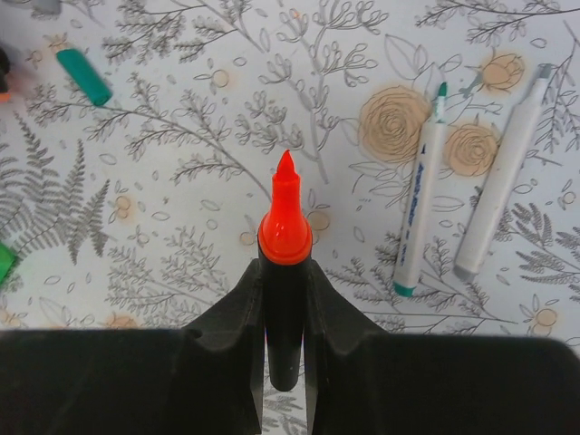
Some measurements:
1. What's farther from the viewpoint: the point at (76, 410) or the point at (443, 276)?
The point at (443, 276).
2. Which has the larger depth value, the point at (172, 102) or the point at (430, 410)?
The point at (172, 102).
3. What is the depth value of the point at (369, 231)?
About 7.8 inches.
4. At what distance from the camera does the point at (145, 70) appear?
About 7.7 inches.
5. Distance, the point at (430, 410) to the point at (76, 410)?
About 1.2 inches.
6. Camera-to-point at (23, 23) range?
About 7.8 inches.
7. What's the 3D distance the point at (443, 276) to the point at (145, 70)?
About 7.9 inches.
8. Report the point-to-point distance between the point at (369, 231) and the point at (172, 102).
About 5.1 inches.
